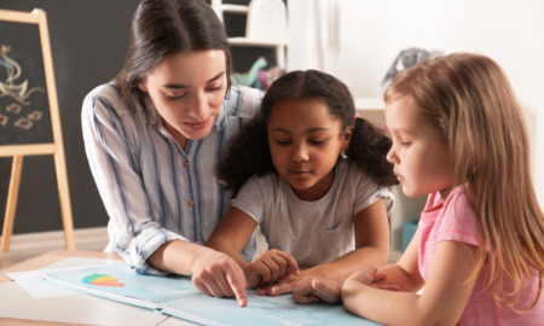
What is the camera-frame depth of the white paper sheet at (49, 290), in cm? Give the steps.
Opposite edges: (18, 286), (119, 261)
Actual size across the view: about 18.0 cm
Size in the image = sqrt((119 - 18)^2 + (286 - 261)^2) = 104 px
Focal length: about 600 px
Depth = focal length * actual size / size in the image = 600 * 18.0 / 104 = 103.8 cm
